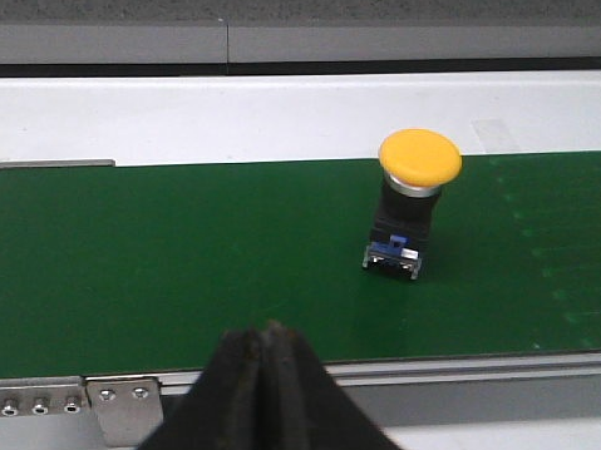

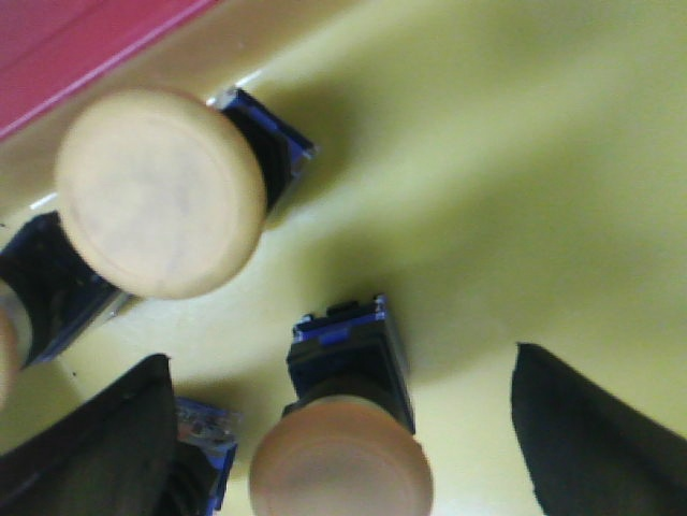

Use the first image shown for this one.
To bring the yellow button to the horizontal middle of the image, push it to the left.
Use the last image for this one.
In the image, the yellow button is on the left.
